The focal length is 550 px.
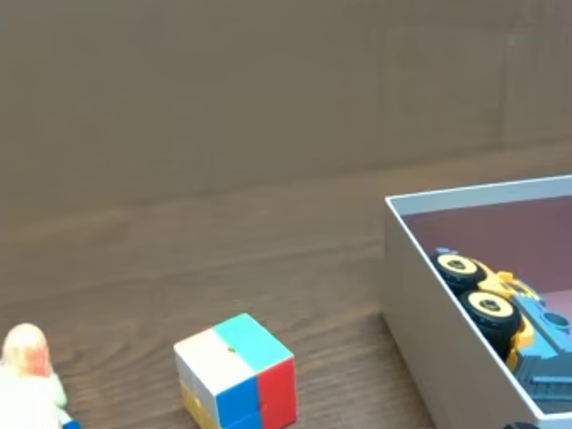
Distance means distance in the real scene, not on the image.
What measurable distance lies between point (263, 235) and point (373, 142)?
19.6 cm

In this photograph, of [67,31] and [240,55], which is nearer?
[67,31]

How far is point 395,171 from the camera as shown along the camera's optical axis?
2.063 feet

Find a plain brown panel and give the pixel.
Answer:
(109, 57)

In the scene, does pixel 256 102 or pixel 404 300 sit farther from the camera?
pixel 256 102

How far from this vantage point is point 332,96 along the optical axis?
0.600 meters

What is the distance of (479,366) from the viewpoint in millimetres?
239

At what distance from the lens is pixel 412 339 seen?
334 millimetres

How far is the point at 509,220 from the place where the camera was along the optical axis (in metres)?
0.383

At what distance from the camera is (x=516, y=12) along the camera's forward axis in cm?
60.9

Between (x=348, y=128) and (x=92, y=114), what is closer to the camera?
(x=92, y=114)

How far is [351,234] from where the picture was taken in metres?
0.506

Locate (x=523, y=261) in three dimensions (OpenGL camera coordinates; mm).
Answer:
(162, -33, -398)

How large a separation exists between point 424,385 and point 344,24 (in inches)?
15.13

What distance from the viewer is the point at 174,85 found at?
0.556 metres

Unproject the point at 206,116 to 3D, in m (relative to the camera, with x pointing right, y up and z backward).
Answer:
(-0.084, 0.102, -0.577)

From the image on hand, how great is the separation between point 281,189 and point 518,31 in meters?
0.298

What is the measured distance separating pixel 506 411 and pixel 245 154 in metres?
0.432
